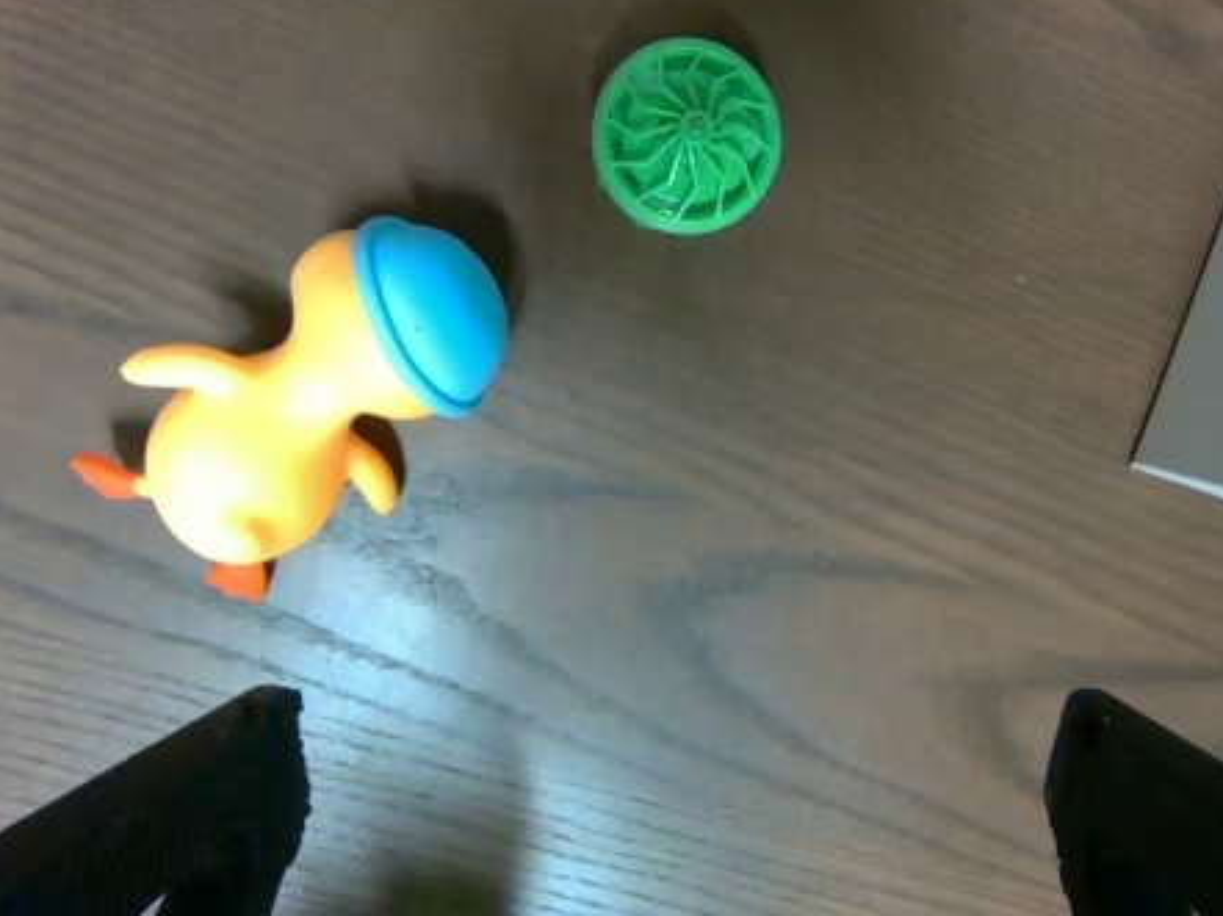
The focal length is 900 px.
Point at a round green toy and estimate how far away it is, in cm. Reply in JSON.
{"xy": [687, 131], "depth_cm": 23.8}
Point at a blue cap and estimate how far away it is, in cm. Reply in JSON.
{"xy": [427, 289], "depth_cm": 21.6}
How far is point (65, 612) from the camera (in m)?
0.258
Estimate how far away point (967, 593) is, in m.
0.298
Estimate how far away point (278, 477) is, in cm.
22.2
